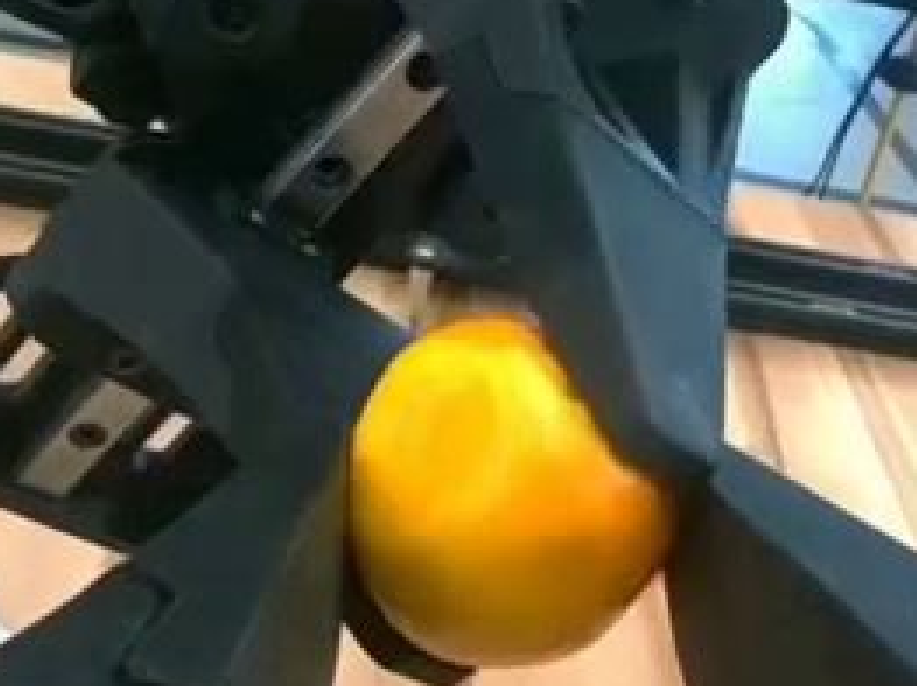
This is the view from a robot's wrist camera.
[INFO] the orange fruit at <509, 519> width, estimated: 0.024 m
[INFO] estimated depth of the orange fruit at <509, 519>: 0.092 m
